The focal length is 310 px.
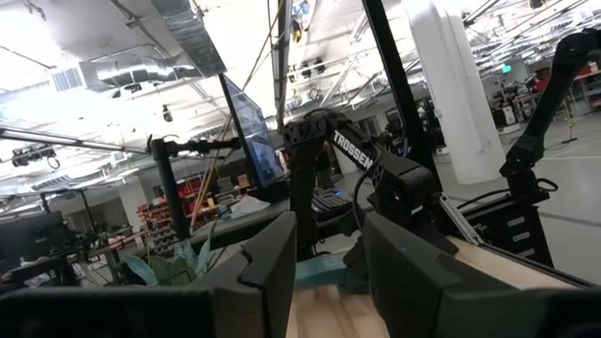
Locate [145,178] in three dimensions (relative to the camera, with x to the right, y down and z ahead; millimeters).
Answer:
(-2382, 106, 4566)

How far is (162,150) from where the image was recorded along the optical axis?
1.04 metres

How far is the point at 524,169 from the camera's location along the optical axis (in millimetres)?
754

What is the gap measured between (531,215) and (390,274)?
34.59 inches

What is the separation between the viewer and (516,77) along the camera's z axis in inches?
184.86

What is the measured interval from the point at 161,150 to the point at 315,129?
711 millimetres

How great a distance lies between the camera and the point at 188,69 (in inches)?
135.88

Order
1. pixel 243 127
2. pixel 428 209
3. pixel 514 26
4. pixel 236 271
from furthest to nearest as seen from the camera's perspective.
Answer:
pixel 514 26 → pixel 243 127 → pixel 428 209 → pixel 236 271

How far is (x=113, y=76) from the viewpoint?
3089 mm

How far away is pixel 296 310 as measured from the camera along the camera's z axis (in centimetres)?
48.9

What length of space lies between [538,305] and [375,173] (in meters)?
0.42

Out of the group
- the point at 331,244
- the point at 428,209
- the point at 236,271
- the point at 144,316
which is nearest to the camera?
the point at 144,316

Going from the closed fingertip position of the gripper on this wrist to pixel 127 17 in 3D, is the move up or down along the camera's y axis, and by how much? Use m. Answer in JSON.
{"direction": "up", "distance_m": 1.441}

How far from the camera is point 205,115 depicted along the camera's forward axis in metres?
4.62

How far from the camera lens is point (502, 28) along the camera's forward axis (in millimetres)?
4654

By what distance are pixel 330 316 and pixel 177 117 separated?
4608mm

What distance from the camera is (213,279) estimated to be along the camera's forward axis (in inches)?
2.38

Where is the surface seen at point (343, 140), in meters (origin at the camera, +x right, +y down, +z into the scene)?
(0.066, -0.051, 0.498)

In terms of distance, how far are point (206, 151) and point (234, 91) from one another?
0.919 ft

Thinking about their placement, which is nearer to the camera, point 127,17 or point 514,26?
point 127,17

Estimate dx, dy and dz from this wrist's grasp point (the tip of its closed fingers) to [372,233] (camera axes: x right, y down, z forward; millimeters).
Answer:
(11, 0, -16)

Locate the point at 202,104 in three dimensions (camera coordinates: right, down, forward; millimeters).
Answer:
(-1527, -1019, 4607)

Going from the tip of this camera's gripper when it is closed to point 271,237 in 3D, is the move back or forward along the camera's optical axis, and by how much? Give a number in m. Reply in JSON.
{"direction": "back", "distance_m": 0.027}

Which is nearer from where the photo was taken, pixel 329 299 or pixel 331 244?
pixel 329 299

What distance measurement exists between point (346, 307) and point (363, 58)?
4.72 meters

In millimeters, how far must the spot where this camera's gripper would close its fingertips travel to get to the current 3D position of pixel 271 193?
976

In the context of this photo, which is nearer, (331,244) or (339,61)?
(331,244)
